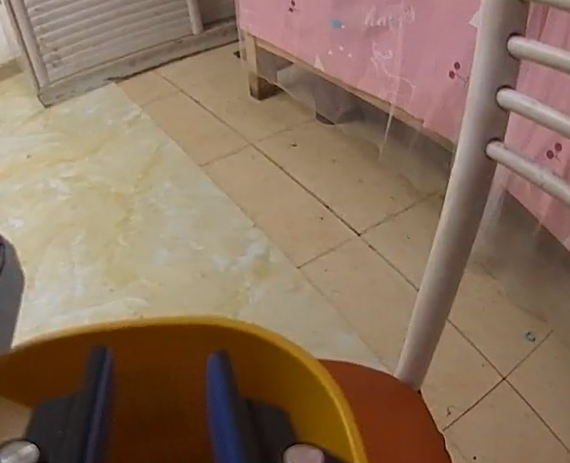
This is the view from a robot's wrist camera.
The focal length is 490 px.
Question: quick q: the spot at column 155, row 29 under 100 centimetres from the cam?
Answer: No.

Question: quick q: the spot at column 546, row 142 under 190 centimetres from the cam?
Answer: Yes.

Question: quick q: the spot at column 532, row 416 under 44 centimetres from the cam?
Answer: No.

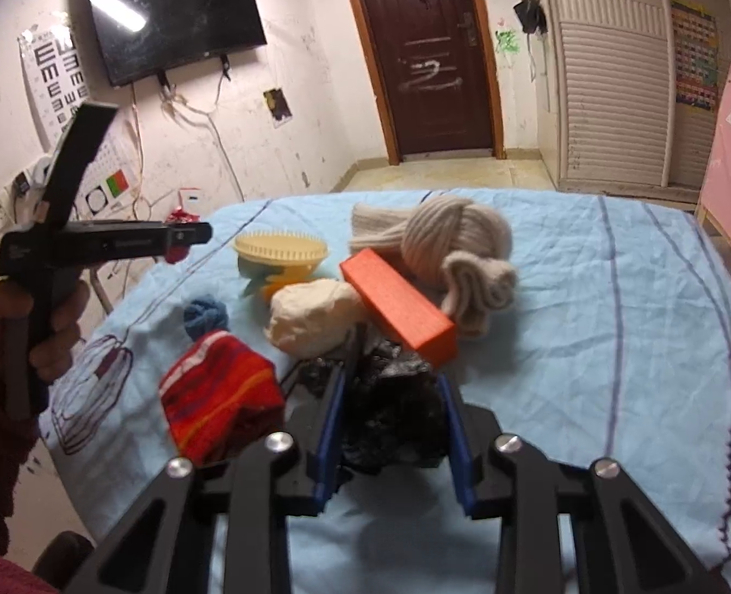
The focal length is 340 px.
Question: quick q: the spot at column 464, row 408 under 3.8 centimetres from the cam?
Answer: No.

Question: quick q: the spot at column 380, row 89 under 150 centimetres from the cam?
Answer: No.

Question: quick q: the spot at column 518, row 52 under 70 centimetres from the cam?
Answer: No.

